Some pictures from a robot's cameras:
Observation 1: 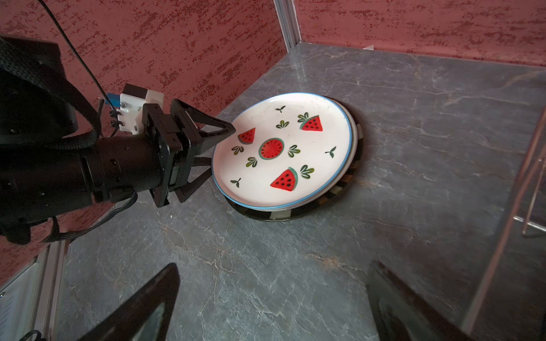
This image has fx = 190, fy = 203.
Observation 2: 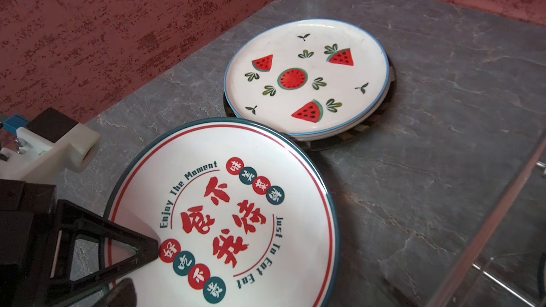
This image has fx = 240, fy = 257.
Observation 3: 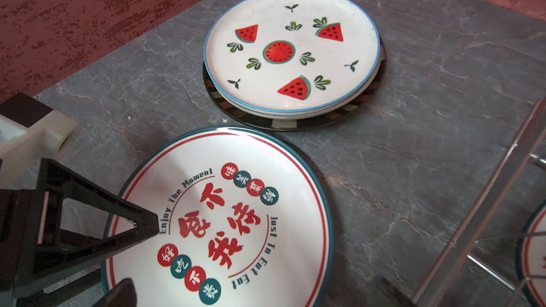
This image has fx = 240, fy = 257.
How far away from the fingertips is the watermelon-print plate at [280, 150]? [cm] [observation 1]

20.6

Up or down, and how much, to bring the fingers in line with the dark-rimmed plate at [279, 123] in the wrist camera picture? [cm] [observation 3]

0.5 up

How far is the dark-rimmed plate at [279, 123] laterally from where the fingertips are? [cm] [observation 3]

3.7 right

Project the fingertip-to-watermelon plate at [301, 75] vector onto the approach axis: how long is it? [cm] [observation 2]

27.3

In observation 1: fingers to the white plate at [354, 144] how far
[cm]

19.3

